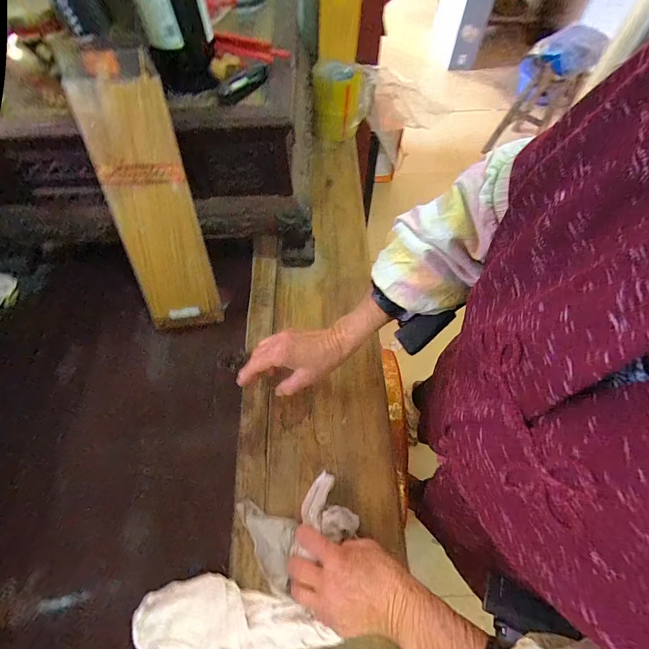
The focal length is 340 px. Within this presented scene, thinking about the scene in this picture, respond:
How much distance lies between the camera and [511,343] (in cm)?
20.3

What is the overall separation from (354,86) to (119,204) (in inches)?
23.57

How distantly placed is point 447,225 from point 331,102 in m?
0.693

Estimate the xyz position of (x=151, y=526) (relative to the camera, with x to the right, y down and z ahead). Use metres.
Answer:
(-0.232, 0.271, 0.454)

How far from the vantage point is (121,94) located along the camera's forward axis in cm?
36.9

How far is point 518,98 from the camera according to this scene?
1643 millimetres

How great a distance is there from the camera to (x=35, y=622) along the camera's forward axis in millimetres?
378

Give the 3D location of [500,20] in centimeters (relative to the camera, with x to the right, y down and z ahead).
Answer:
(102.0, -176.3, 195.8)

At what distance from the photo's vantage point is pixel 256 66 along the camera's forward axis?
437mm

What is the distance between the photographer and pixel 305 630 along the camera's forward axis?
0.358m

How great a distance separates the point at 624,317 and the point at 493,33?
2.749 m

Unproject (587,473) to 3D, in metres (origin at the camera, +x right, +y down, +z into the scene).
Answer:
(0.122, 0.069, 0.157)

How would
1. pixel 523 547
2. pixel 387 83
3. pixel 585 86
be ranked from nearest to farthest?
1. pixel 523 547
2. pixel 387 83
3. pixel 585 86

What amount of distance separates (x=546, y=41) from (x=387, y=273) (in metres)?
1.542

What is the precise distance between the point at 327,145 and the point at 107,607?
0.913 meters

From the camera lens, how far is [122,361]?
525 millimetres

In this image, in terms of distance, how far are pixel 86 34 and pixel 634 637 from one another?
2.053ft

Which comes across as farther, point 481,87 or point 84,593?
point 481,87

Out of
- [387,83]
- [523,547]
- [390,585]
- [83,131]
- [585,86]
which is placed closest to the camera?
[523,547]

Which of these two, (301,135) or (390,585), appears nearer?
(390,585)

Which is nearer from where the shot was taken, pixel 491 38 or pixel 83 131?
pixel 83 131

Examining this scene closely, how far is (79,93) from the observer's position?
36.8cm

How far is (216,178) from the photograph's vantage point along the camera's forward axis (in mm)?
488
